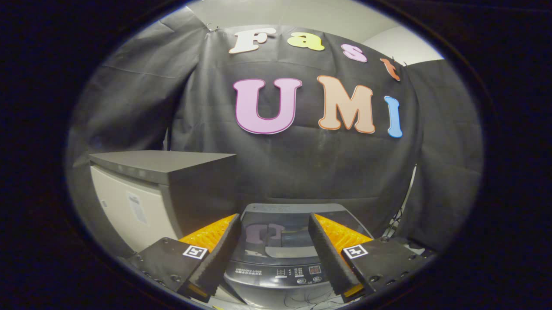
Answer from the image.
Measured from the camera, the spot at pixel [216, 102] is 13.3 cm away.
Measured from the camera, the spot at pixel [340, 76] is 13.2 cm away.
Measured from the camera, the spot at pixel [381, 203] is 15.6 cm away.
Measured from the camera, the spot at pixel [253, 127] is 13.3 cm away.
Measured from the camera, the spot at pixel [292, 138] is 13.5 cm away.
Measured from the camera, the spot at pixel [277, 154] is 13.8 cm away.
